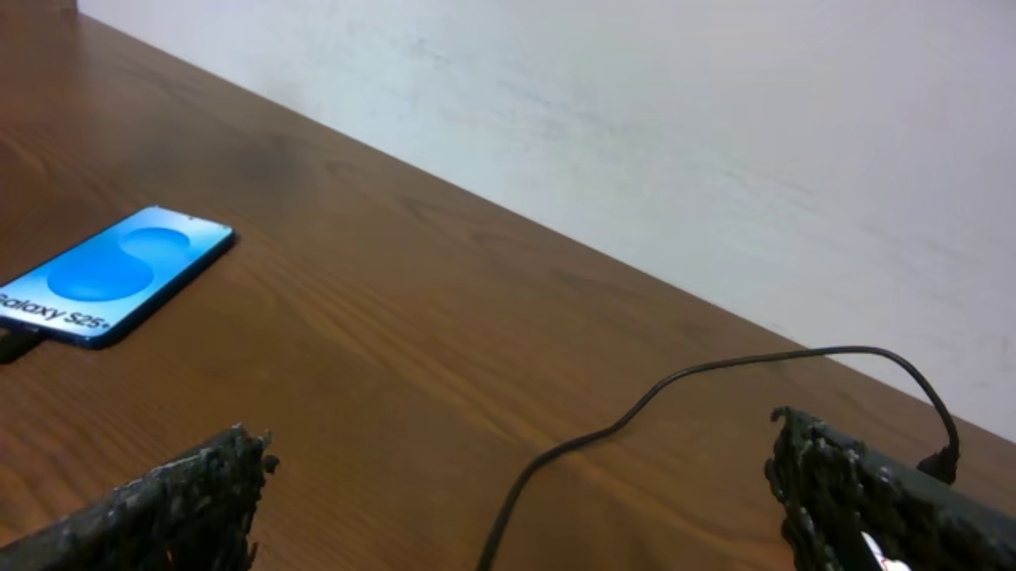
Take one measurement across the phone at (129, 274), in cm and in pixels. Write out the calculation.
True size ~ 15.2 cm
Edges: (30, 329), (222, 224)
Size in the image = sqrt((222 - 30)**2 + (329 - 224)**2) = 219 px
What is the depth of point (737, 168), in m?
0.541
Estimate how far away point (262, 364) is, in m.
0.322
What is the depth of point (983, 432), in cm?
50.7
